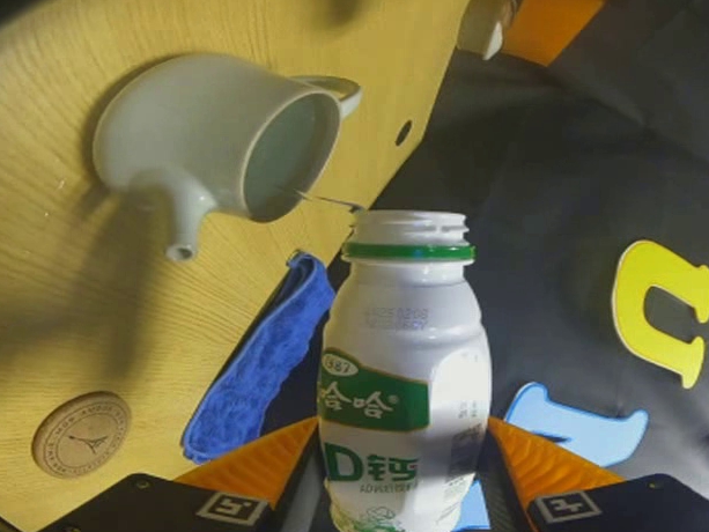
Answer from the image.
Operator: For my depth test, please say which of the spot at pixel (639, 490) and the spot at pixel (613, 231) is the farther object. Tell me briefly.
Robot: It's the spot at pixel (613, 231).
Operator: Next, the distance between the spot at pixel (399, 497) and the spot at pixel (548, 205). Tell me briefly.
Robot: Straight line: 0.621m.
Operator: please estimate depth for the spot at pixel (654, 320)
Tell me briefly.
Robot: Estimated at 0.487m.
Operator: What distance is there between the spot at pixel (639, 490) and the spot at pixel (440, 342)? Tell me briefly.
Robot: approx 0.074m
